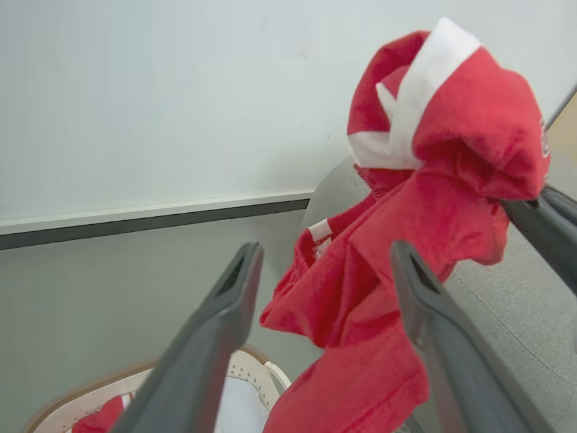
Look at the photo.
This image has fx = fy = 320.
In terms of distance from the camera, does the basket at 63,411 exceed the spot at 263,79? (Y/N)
N
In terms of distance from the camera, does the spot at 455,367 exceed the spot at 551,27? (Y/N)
N
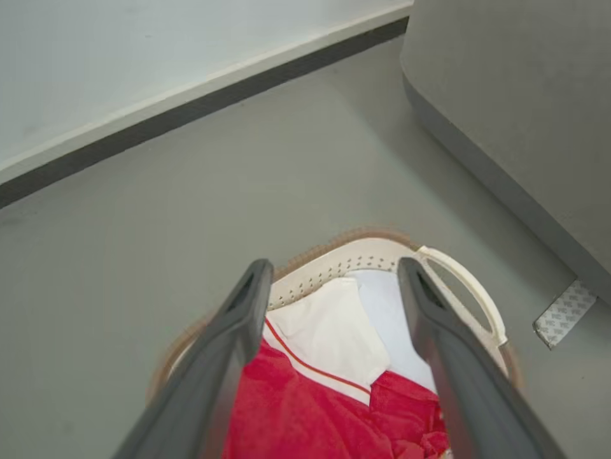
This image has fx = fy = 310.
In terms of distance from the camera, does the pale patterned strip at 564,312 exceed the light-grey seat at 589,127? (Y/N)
Y
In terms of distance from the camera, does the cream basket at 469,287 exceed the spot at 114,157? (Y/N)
N
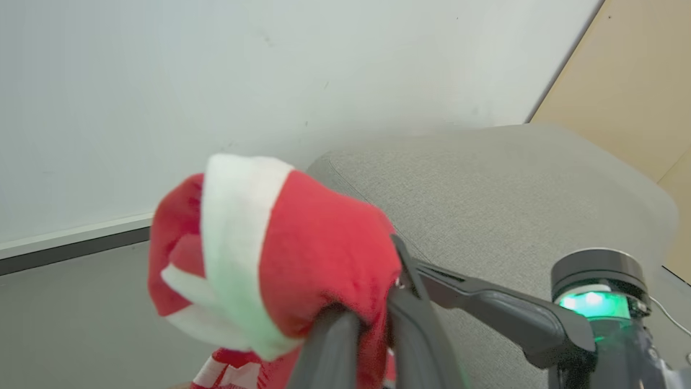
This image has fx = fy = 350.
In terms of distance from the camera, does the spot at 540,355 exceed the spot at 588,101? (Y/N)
N
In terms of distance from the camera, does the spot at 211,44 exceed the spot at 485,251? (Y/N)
Y
